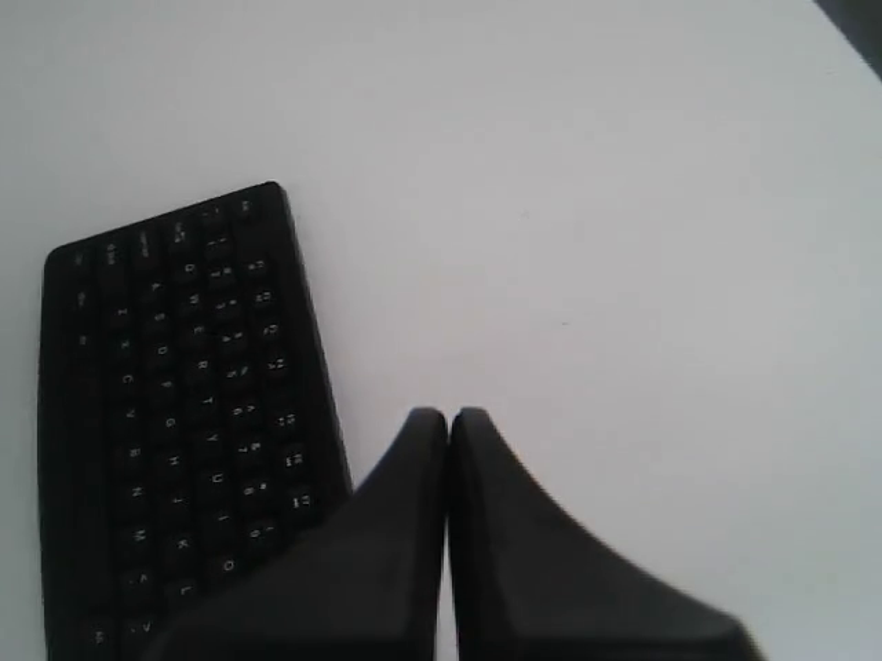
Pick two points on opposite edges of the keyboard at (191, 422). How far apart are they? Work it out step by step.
Real size ≈ 14.3 cm
Edge pixels: (39, 455), (330, 393)
Apparent size = √((330 − 39)² + (455 − 393)²) = 298 px
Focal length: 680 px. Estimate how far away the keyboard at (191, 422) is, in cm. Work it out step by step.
Depth = focal length × real size / apparent size = 680 × 14.3 / 298 = 32.6 cm
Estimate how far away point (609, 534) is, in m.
0.301
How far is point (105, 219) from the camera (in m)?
0.400
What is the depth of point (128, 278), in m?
0.359
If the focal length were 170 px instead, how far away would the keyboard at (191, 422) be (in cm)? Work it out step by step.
Depth = focal length × real size / apparent size = 170 × 14.3 / 298 = 8.2 cm
